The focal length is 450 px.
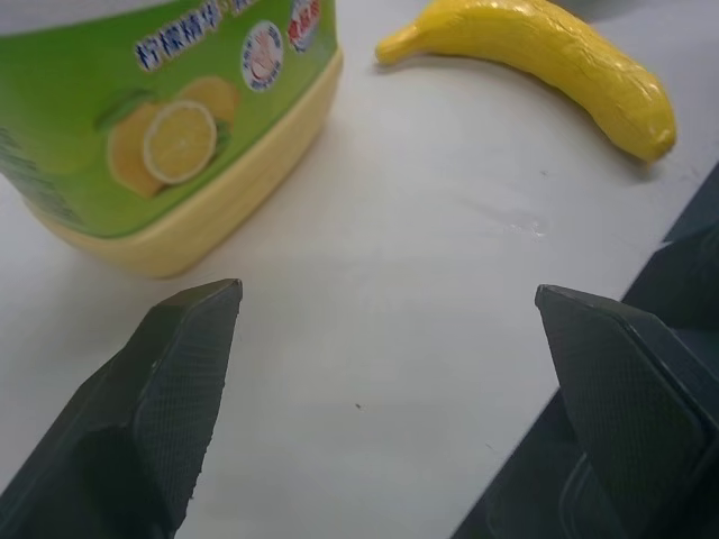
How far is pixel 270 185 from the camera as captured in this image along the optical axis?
0.194 m

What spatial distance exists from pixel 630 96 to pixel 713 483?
20.4cm

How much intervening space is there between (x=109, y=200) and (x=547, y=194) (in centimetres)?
18.8

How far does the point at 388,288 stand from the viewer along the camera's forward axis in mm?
193

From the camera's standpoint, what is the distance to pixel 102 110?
11.5 centimetres

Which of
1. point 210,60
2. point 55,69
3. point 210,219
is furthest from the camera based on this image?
point 210,219

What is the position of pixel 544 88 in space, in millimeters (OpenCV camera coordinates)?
(105, -103, 245)

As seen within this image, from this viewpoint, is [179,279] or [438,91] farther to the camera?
[438,91]

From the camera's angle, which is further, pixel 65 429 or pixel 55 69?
pixel 55 69

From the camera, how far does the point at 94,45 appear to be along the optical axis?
104 millimetres

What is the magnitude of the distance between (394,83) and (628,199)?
138 mm

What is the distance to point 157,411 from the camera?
0.204 ft

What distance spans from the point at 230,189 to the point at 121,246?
44mm

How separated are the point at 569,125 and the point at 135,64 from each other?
21.0 centimetres

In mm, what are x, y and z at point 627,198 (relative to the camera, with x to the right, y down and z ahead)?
(133, -37, 215)

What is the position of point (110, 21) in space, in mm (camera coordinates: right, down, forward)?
(-58, -60, 104)

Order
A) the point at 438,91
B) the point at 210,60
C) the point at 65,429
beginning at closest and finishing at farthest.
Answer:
the point at 65,429, the point at 210,60, the point at 438,91

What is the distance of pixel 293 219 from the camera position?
0.210m

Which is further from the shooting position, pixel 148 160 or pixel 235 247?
pixel 235 247

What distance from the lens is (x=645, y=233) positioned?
8.09 inches

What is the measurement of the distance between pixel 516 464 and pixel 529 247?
0.314 feet

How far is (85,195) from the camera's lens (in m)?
0.131

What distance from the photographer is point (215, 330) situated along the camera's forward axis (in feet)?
0.278
